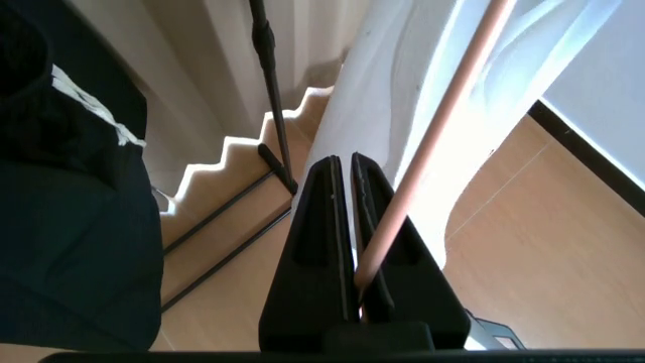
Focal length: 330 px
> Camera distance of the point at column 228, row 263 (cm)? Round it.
120 cm
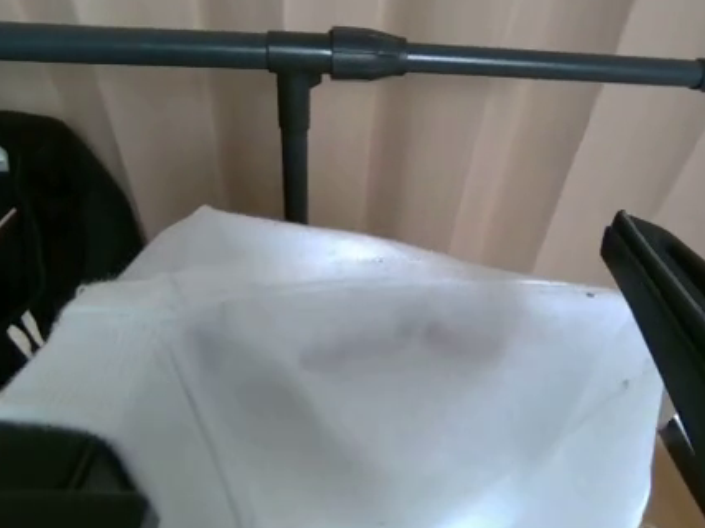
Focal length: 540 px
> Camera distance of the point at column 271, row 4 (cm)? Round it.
53 cm
